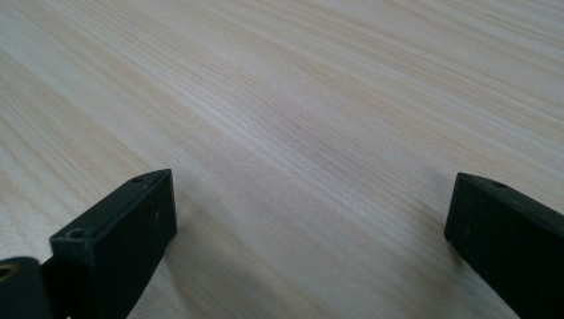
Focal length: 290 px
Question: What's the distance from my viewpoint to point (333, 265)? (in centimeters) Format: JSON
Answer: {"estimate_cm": 9.2}

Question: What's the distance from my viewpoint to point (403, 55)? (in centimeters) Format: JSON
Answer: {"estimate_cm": 13.6}

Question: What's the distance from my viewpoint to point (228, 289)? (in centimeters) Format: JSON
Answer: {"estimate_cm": 8.9}

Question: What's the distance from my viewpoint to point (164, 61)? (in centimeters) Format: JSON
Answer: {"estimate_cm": 13.3}

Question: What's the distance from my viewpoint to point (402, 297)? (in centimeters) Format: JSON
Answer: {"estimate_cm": 8.8}

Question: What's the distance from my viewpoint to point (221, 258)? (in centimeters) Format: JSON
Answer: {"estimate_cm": 9.3}

